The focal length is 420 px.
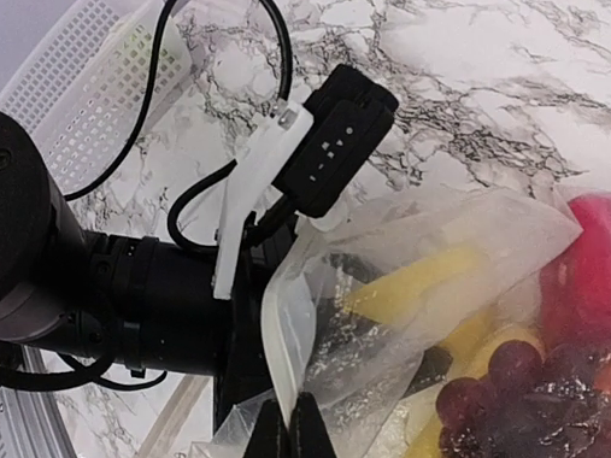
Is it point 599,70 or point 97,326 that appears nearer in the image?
point 97,326

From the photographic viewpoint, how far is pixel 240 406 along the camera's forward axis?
0.453ft

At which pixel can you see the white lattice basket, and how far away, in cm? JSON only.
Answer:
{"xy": [93, 76], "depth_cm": 32.0}

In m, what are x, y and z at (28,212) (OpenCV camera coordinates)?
(-0.061, -0.003, 0.077)

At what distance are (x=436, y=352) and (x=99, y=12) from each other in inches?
22.67

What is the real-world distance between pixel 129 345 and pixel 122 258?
0.03 metres

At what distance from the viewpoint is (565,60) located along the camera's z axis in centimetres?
24.0

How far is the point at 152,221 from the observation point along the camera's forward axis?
35.1cm

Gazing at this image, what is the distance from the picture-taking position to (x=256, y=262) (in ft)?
0.51

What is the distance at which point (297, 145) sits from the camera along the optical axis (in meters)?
0.13

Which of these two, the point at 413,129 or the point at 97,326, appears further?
the point at 413,129

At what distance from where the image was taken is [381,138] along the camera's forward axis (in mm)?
137

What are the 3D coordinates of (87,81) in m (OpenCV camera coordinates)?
(-0.194, -0.131, 0.319)

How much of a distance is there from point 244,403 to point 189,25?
0.47 m

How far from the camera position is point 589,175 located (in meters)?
0.21

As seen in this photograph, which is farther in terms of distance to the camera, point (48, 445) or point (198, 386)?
point (48, 445)

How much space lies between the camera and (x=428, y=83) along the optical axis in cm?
28.3

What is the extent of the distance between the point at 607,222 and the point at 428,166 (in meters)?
0.12
